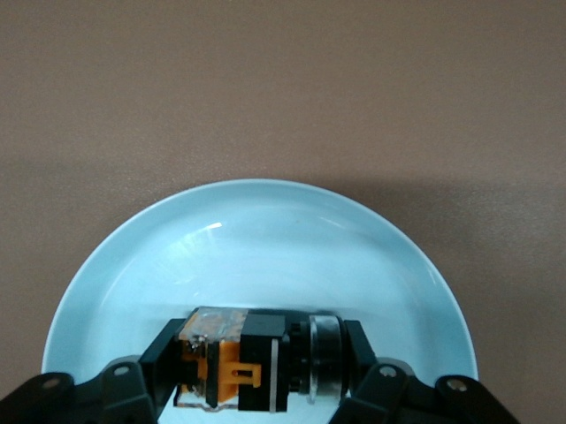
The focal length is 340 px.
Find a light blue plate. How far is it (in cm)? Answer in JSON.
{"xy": [262, 243], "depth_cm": 15.2}
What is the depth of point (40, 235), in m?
0.16
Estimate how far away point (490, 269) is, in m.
0.16
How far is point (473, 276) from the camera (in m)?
0.16
